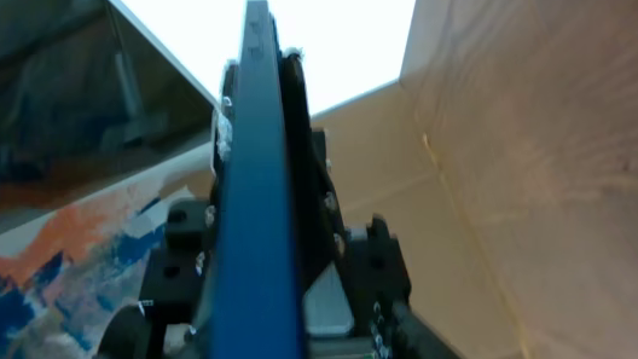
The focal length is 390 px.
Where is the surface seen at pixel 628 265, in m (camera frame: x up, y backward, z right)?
(-0.080, -0.376, 0.285)

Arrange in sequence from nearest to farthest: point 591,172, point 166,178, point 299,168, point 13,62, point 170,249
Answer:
point 299,168
point 170,249
point 591,172
point 166,178
point 13,62

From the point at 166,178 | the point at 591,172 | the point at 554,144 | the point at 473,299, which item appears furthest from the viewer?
the point at 166,178

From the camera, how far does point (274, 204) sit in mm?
74

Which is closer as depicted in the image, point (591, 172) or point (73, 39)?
point (591, 172)

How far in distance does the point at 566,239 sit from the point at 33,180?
1053 mm

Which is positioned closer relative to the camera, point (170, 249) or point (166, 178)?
point (170, 249)

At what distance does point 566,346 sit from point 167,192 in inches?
30.20

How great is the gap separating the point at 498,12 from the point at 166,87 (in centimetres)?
72.1

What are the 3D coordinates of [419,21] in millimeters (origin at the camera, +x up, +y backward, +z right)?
(245, -626, 155)

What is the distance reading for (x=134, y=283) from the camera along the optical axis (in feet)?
2.659

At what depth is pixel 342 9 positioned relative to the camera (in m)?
0.561

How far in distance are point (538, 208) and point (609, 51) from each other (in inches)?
9.62

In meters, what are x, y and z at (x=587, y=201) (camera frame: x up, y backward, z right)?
(-0.022, -0.398, 0.261)

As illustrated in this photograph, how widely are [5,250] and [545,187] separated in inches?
42.22

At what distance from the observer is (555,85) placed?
376 mm

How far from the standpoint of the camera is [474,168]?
0.652m

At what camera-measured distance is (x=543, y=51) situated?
1.223 ft

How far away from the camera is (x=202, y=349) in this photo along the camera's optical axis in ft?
0.234

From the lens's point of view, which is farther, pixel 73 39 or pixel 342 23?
pixel 73 39

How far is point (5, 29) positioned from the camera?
0.917 meters

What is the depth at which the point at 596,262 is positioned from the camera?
426 millimetres

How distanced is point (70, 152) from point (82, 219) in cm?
16.7
